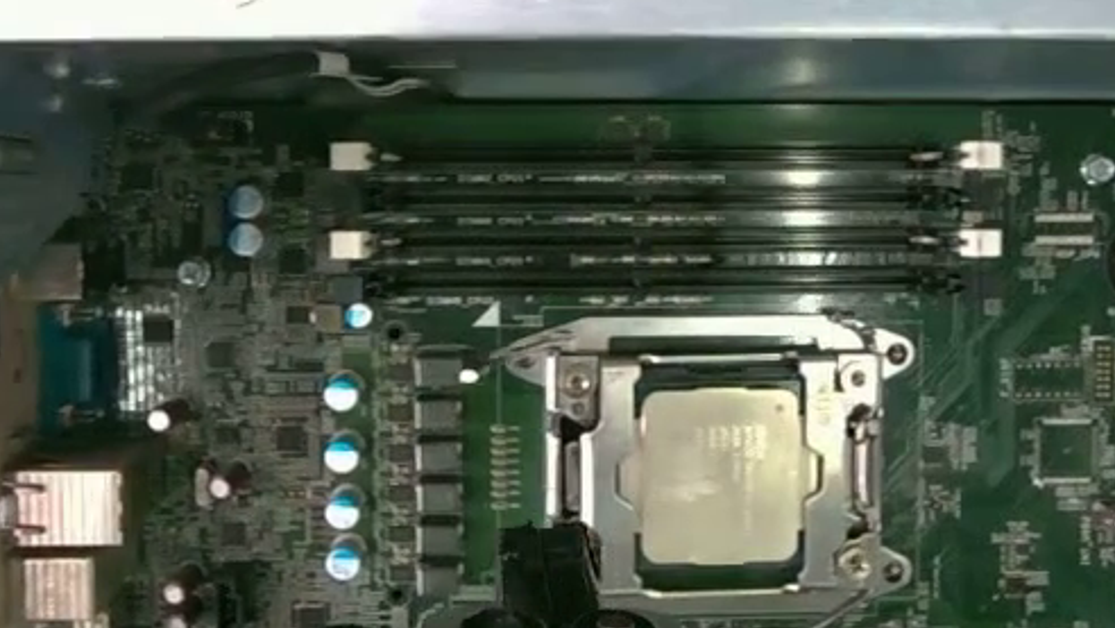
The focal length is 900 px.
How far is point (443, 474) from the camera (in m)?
0.220
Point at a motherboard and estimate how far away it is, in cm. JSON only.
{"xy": [860, 370], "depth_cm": 22.0}
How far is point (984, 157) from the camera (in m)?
0.208
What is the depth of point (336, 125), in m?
0.221
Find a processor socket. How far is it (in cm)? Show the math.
Location: (712, 440)
Edge pixels: (547, 468), (880, 468)
Span in pixels = 880 - 547 = 333 px
Actual span ≈ 8.3 cm
Depth = focal length × actual span / span in pixels = 900 × 8.3 / 333 = 22.4 cm
